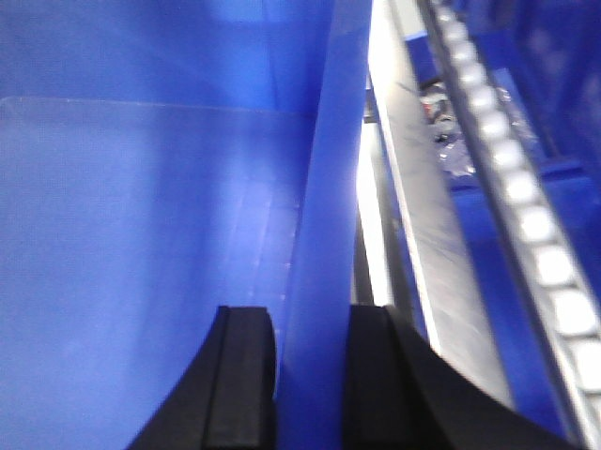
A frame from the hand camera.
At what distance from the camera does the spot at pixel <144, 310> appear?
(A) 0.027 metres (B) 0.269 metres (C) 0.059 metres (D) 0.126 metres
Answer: B
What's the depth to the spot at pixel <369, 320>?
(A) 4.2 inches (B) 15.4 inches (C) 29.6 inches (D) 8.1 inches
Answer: A
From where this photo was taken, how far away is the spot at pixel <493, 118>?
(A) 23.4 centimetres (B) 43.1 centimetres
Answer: B
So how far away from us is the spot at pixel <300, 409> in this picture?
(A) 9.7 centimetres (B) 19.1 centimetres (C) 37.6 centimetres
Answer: A
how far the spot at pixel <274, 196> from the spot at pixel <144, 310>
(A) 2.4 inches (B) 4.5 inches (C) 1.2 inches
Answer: B
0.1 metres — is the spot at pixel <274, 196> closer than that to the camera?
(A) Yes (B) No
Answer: B
